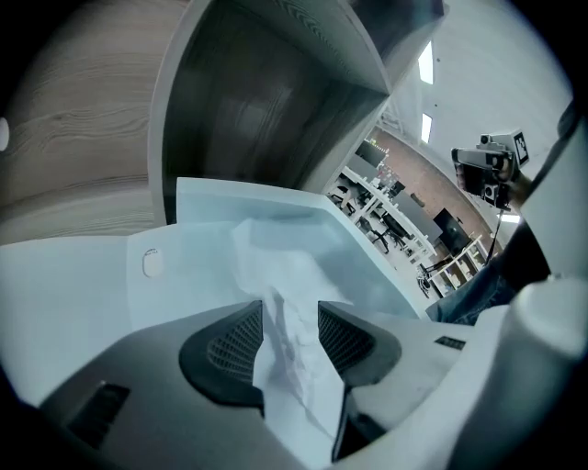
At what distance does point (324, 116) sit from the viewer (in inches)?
8.74

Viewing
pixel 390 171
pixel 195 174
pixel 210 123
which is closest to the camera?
pixel 210 123

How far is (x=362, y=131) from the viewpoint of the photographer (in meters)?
0.189

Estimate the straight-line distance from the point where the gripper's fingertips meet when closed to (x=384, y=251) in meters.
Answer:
2.903

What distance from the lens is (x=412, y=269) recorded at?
2.762 meters

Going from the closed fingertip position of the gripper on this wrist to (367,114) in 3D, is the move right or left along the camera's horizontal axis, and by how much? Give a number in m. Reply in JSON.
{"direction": "right", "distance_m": 0.116}

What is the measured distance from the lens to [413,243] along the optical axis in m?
3.031

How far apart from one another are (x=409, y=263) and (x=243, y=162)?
4.047 meters

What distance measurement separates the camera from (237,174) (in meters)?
0.267

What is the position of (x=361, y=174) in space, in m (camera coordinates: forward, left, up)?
(1.945, -1.070, 0.952)

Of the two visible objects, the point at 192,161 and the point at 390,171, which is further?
the point at 390,171

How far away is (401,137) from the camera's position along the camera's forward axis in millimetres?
3239

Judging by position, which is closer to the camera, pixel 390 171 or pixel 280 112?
pixel 280 112

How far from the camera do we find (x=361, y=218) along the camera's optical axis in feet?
7.085

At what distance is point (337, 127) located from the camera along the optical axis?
21.3 centimetres

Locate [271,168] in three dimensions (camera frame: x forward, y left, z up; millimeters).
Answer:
(301, 50, 156)

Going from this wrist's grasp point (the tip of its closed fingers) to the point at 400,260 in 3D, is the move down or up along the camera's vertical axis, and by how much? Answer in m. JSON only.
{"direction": "down", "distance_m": 0.500}

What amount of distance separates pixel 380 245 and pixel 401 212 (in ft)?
3.264

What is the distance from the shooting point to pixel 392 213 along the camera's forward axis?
1741 millimetres

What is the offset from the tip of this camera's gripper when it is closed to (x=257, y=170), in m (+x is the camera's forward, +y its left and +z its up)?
(0.176, 0.086, 0.198)

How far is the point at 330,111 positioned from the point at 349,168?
2.207m

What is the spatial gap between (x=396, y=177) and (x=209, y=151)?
2.551m

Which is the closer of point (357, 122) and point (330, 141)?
point (357, 122)

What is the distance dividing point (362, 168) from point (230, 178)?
2.248 m

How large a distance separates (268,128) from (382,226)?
3623 mm

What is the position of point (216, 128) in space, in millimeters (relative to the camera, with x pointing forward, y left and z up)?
(173, 123, 173)

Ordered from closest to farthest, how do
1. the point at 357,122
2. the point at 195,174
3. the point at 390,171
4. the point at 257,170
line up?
the point at 357,122, the point at 195,174, the point at 257,170, the point at 390,171
